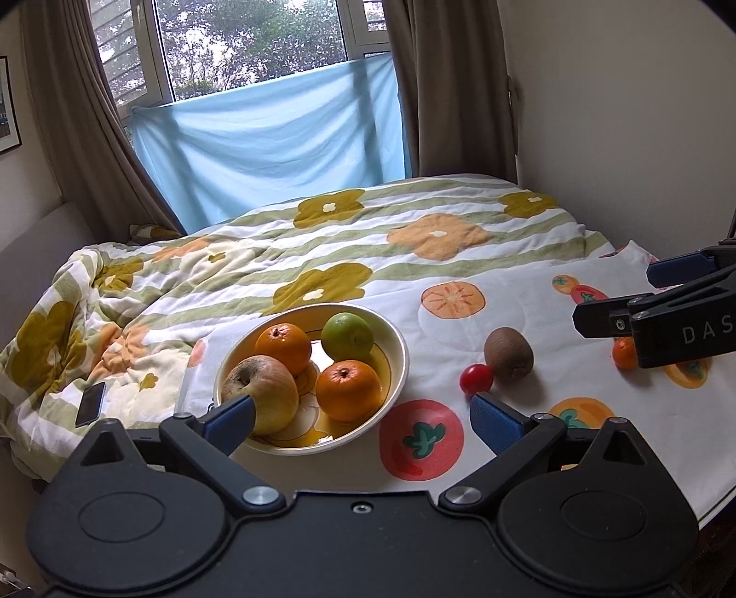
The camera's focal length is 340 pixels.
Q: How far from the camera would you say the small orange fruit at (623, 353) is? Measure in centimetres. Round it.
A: Measured from the camera, the small orange fruit at (623, 353) is 28 centimetres away.
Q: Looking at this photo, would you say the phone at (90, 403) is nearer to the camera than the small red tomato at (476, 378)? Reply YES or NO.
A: NO.
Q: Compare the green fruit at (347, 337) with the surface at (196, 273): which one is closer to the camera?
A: Of the green fruit at (347, 337) and the surface at (196, 273), nearest the camera position is the green fruit at (347, 337).
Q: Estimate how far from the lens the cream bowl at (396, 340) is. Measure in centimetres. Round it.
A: Looking through the camera, the cream bowl at (396, 340) is about 34 centimetres away.
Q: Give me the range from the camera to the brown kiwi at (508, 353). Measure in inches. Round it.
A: The camera is separated from the brown kiwi at (508, 353) by 12 inches.
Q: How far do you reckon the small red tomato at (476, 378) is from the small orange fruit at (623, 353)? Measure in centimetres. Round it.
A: Measured point to point, the small red tomato at (476, 378) and the small orange fruit at (623, 353) are 17 centimetres apart.
